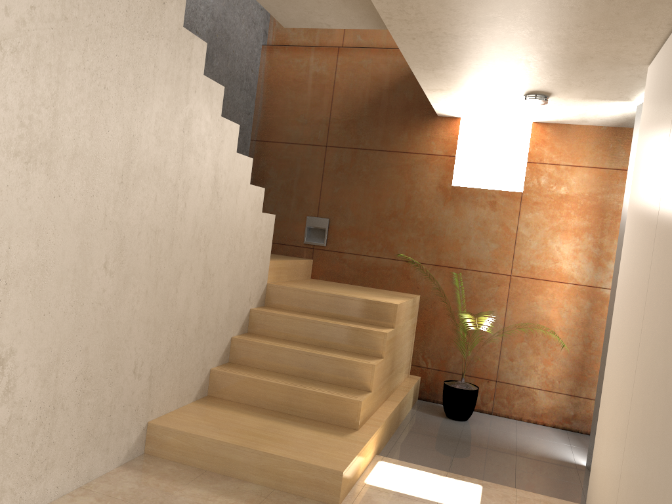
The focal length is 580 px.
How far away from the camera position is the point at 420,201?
205 inches

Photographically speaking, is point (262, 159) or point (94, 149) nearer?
point (94, 149)

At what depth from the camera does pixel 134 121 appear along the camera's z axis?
2813 mm

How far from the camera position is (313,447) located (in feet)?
10.5

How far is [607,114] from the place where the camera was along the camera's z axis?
438 centimetres

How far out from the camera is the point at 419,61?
368cm

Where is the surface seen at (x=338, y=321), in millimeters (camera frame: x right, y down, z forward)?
(17, 507, 4259)

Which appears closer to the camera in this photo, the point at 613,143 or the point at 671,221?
the point at 671,221

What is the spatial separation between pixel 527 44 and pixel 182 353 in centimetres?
264

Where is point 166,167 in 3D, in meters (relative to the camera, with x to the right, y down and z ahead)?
(-0.90, -0.45, 3.10)

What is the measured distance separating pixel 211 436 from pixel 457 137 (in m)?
3.30

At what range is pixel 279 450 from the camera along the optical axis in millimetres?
3078

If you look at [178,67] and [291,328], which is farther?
[291,328]

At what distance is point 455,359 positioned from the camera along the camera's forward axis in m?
5.10

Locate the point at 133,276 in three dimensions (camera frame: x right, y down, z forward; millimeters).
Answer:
(-1029, 125, 2959)

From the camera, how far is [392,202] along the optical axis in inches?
208

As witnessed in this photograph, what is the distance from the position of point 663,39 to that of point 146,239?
277cm

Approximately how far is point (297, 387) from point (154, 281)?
1149 mm

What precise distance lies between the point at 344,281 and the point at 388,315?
3.93 ft

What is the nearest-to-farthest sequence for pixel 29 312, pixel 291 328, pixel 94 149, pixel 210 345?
pixel 29 312 < pixel 94 149 < pixel 210 345 < pixel 291 328

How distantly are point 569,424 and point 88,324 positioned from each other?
390 cm

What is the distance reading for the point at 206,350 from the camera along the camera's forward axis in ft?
12.4

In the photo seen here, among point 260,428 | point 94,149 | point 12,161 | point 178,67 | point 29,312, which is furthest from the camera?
point 260,428
